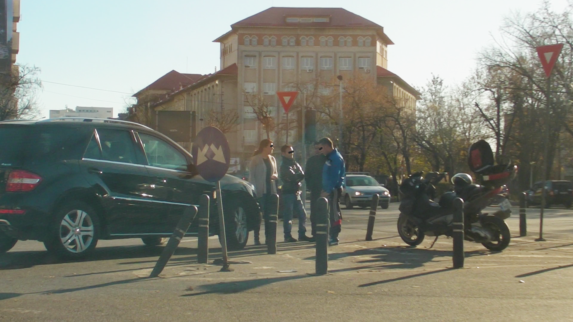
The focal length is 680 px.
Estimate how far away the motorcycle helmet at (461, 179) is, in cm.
1178.1
